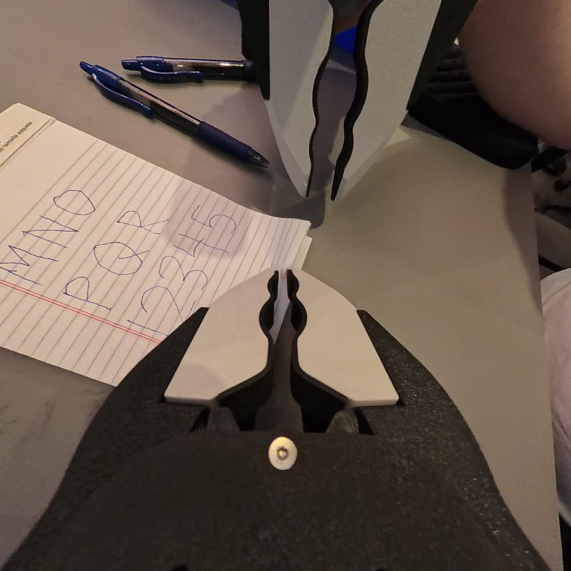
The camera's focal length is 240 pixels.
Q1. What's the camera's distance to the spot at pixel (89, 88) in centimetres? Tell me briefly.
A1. I'd say 16.8 centimeters.

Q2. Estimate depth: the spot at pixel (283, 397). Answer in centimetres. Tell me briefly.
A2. About 14.1 centimeters.

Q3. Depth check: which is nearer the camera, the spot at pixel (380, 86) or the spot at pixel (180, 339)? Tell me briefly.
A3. The spot at pixel (180, 339), I think.

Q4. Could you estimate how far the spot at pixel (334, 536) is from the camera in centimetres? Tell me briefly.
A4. Looks like 3.9 centimeters.

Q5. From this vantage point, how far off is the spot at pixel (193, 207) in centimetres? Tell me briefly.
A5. About 16.1 centimeters.

